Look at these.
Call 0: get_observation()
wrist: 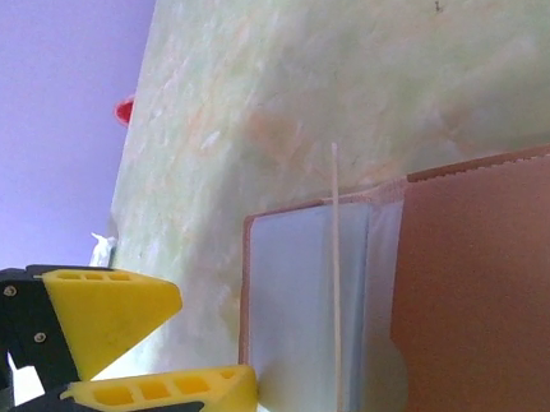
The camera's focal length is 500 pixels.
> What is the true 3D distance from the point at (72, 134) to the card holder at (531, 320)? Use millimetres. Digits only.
628
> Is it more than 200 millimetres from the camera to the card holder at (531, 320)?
No
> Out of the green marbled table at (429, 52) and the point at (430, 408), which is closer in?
point at (430, 408)
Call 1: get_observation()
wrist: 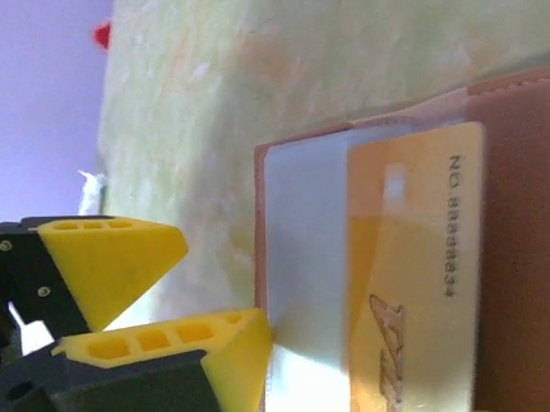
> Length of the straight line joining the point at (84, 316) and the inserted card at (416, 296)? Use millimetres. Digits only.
190
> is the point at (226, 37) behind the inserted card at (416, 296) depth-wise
Yes
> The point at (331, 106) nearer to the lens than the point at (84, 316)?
Yes
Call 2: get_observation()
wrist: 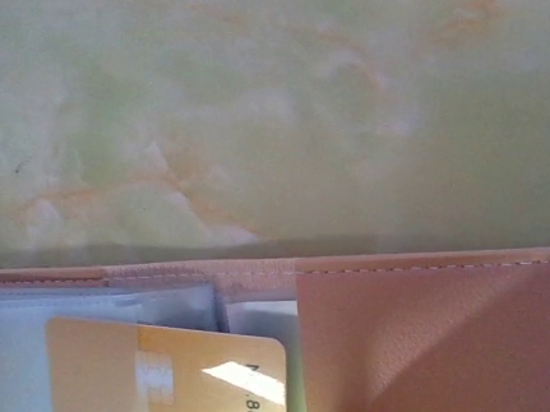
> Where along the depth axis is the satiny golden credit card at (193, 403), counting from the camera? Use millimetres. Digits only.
103
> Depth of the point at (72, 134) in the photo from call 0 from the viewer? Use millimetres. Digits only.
636
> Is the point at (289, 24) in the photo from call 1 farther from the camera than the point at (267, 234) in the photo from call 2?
Yes
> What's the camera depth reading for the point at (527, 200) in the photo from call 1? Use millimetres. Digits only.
93
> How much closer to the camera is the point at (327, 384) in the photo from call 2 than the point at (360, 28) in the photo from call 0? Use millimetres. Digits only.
89
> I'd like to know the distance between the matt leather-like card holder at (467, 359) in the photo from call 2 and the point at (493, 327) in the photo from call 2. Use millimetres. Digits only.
8
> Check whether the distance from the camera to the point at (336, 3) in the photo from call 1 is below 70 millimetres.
No
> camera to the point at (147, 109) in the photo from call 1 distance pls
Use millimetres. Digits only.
381
